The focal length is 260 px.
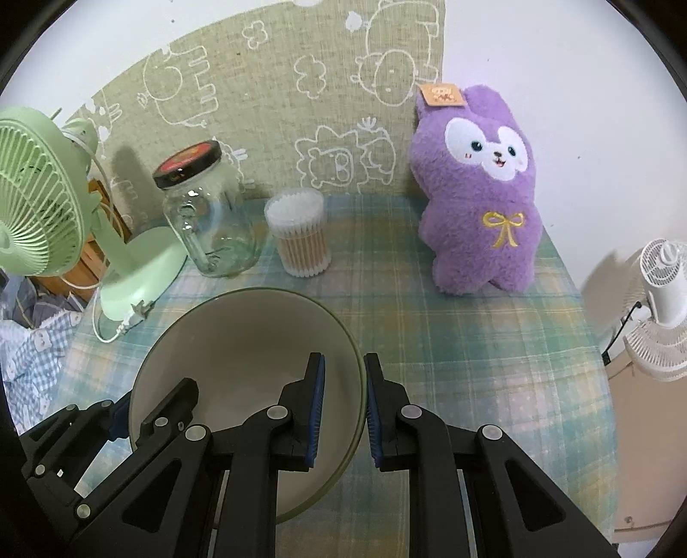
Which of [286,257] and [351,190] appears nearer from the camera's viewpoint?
[286,257]

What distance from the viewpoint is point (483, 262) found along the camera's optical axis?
209 millimetres

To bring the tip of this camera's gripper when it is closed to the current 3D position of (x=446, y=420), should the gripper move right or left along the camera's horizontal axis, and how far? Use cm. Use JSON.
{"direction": "right", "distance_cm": 7.8}

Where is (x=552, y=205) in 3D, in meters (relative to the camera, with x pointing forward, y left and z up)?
(0.299, -0.330, 0.139)

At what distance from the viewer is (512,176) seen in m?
0.18

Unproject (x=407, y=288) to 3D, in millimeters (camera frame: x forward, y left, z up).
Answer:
(252, -64, 6)

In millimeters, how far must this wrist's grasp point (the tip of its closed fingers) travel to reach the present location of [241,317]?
69

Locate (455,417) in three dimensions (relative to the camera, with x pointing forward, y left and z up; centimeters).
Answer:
(17.3, -8.7, -9.5)

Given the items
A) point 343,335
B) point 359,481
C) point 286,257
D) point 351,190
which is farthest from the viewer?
point 351,190

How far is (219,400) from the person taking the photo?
152 millimetres

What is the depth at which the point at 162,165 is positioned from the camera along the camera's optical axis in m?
0.19

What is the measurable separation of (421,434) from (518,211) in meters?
0.21

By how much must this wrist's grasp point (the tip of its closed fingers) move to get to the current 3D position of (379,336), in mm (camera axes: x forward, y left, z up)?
(94, -31, 0)

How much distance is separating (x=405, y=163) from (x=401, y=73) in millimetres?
119

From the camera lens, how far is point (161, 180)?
18.0 cm

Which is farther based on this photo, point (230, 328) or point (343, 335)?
point (230, 328)

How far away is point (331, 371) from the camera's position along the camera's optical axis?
0.13 meters

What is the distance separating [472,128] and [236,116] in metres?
0.27

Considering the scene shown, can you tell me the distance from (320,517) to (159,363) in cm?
14.9

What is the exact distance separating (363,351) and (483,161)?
195mm

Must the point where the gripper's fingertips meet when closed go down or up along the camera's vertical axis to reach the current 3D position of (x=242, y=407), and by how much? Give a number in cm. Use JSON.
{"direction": "down", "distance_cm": 3.8}

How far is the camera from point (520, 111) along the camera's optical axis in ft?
0.68

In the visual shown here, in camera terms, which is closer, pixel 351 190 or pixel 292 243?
pixel 292 243

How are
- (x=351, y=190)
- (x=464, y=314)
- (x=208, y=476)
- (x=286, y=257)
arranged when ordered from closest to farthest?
(x=208, y=476), (x=464, y=314), (x=286, y=257), (x=351, y=190)

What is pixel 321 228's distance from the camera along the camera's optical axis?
23.6cm

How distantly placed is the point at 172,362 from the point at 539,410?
0.28 meters

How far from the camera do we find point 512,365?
0.625 feet
